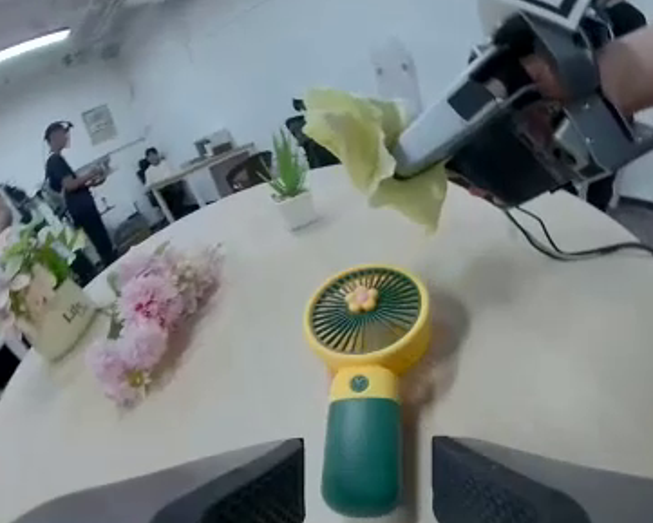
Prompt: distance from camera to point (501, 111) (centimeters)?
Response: 13.9 centimeters

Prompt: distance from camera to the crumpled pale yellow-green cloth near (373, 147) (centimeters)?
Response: 16.5 centimeters

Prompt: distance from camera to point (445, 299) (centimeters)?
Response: 20.0 centimeters

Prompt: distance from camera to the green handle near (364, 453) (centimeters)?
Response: 9.7 centimeters

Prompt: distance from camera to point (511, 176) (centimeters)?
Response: 17.0 centimeters

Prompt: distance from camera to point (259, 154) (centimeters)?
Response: 282.5 centimeters

